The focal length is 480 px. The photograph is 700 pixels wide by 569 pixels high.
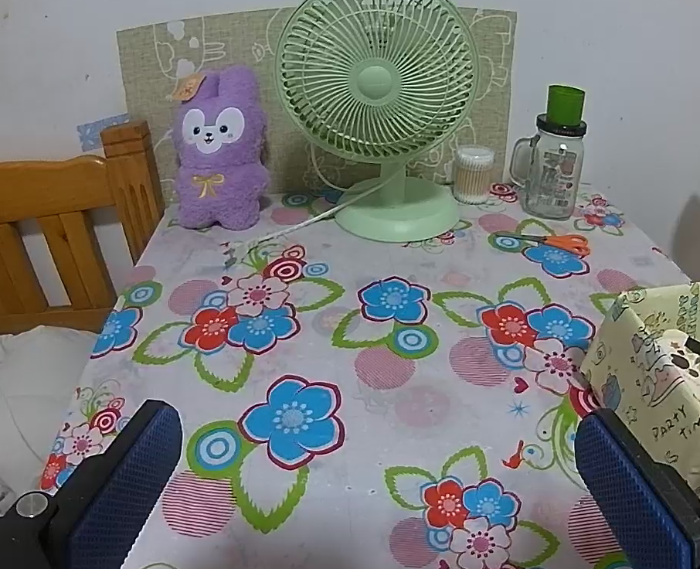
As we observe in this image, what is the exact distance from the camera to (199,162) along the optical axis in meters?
0.589

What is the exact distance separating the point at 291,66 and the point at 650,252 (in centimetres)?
51.2

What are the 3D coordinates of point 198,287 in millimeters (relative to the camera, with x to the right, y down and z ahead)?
(-173, 5, 525)

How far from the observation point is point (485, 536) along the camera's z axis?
275mm

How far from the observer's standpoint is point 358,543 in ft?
0.916

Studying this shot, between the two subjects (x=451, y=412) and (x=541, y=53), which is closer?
(x=451, y=412)

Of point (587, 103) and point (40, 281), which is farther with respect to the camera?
point (40, 281)

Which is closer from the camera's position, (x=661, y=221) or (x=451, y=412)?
(x=451, y=412)

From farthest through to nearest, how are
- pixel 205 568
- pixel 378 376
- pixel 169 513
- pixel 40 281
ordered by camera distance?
pixel 40 281, pixel 378 376, pixel 169 513, pixel 205 568

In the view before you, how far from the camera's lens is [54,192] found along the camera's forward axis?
25.45 inches

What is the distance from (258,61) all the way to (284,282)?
32.8cm

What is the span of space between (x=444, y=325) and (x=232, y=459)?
23.7cm

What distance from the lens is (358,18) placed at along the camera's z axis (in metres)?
0.411

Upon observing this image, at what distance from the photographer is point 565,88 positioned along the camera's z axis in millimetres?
552

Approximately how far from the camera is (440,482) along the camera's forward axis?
1.034 feet

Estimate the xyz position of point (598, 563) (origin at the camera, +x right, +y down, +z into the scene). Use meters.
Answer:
(0.161, 0.187, 0.244)

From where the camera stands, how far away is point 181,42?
58.3 cm

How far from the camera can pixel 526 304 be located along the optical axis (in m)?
0.475

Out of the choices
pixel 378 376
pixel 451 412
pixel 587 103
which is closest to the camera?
pixel 451 412

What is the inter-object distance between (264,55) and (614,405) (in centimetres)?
60.4

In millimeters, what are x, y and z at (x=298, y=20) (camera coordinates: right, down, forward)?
(-55, -265, 425)

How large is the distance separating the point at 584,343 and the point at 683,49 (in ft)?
2.081

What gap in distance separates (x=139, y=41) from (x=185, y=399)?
51.0cm
